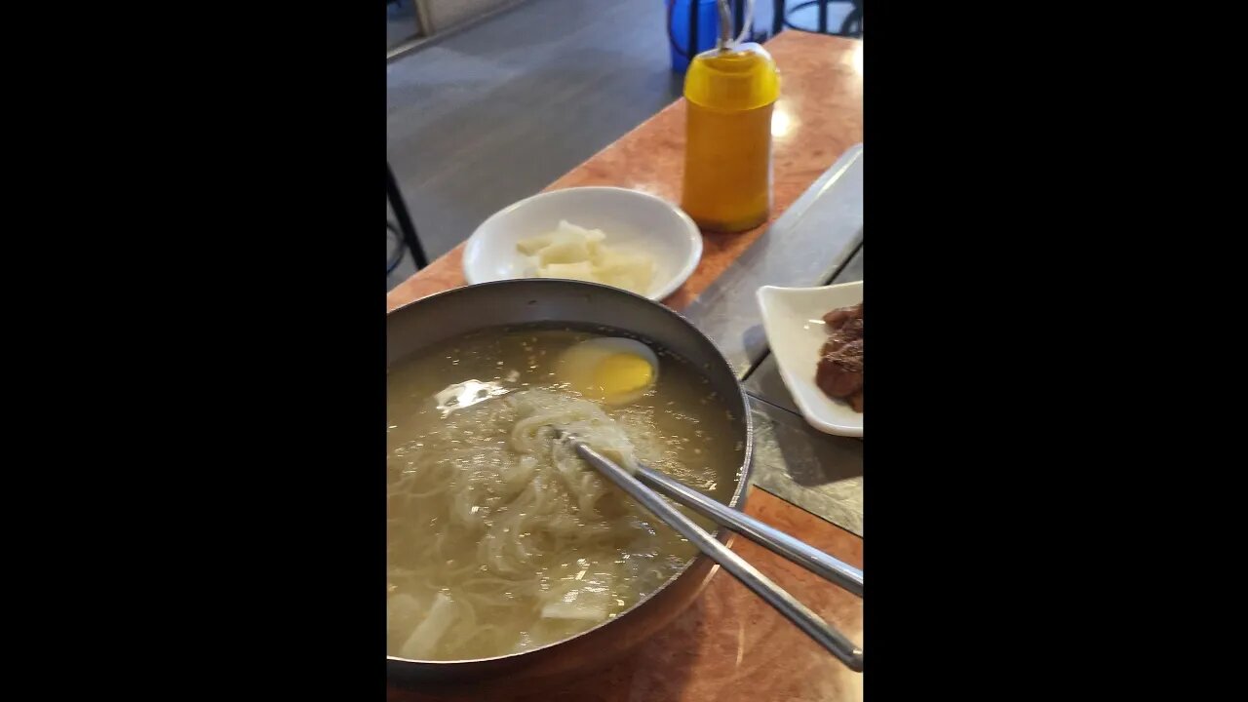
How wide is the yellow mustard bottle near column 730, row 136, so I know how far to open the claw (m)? 0.055
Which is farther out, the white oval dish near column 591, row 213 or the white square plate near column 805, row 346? white oval dish
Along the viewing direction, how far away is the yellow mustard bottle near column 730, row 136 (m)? 0.646
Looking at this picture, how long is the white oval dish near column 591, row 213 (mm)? 152
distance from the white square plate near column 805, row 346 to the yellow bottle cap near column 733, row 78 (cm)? 18.5
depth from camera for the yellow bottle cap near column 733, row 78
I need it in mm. 630
